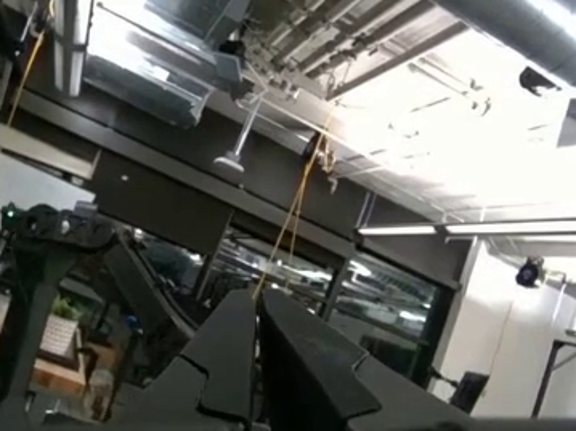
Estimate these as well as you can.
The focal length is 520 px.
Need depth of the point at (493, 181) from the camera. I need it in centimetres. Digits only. 434.7
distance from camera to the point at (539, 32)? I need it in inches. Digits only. 82.3
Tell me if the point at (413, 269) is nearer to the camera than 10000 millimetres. Yes.
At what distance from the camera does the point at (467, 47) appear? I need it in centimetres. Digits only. 304.1
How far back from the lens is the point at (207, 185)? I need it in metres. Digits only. 5.079
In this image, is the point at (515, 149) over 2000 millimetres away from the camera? Yes.
